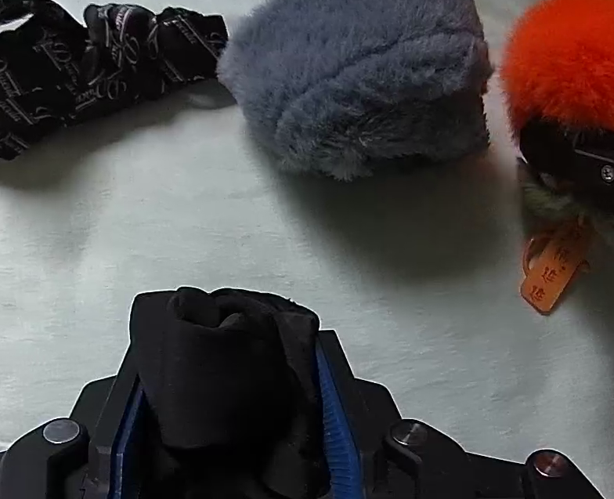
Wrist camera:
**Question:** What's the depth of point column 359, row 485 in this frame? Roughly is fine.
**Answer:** Close to 7 cm.

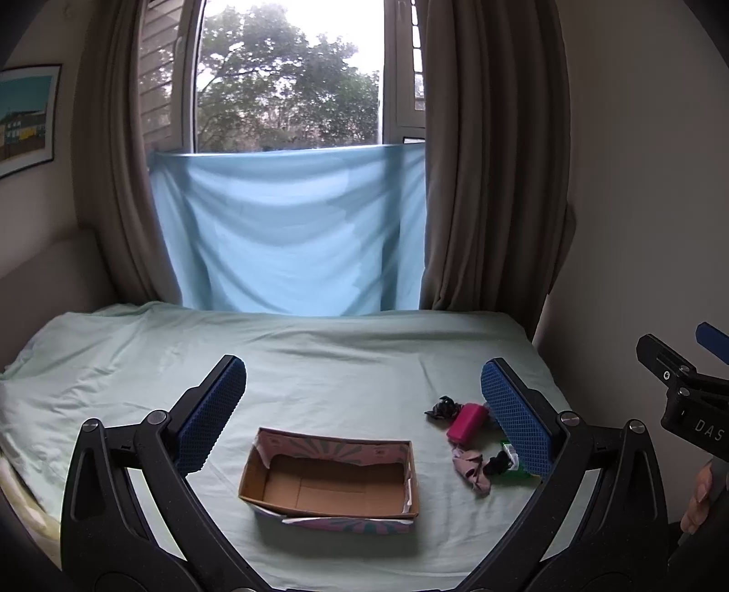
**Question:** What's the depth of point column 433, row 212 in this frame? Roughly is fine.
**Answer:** Close to 88 cm.

